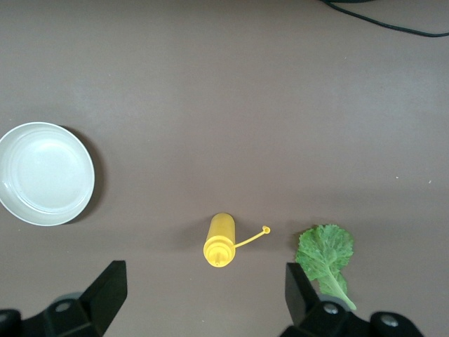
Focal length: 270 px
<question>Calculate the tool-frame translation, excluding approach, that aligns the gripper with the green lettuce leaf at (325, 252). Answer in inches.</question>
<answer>right by 8.1, down by 5.5</answer>
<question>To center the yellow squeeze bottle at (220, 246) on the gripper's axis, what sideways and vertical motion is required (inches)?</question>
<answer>right by 0.2, down by 3.0</answer>
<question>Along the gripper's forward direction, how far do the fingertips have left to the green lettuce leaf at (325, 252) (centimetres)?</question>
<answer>34.1</answer>
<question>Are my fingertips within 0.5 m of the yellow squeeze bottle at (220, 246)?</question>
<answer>Yes</answer>
